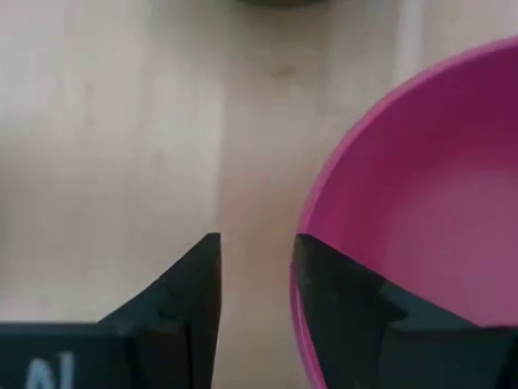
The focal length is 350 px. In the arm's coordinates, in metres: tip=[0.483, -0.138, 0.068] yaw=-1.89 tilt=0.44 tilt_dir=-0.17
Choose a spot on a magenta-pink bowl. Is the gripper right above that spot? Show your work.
Magenta-pink bowl: at (436, 203)
Going straight down, the gripper lands at: (248, 239)
Gap right in the image ≈ 0.078 m
Gap up in the image ≈ 0.017 m
Image right, in the arm's axes = (cos(yaw), sin(yaw)) = (cos(-1.89), sin(-1.89)) = (-0.314, -0.949)
Image up, in the arm's axes = (-sin(yaw), cos(yaw)) = (0.949, -0.314)
Move = gap right × image right + gap up × image up = 0.078 × (-0.314, -0.949) + 0.017 × (0.949, -0.314) = (-0.008, -0.079) m
Target = tip + move = (0.483, -0.138) + (-0.008, -0.079) = (0.475, -0.217) m
Distance to move = √((-0.008)² + (-0.079)²) = 0.079 m
Lined up (within 0.02 m)? 0.079 ≥ 0.02, so no
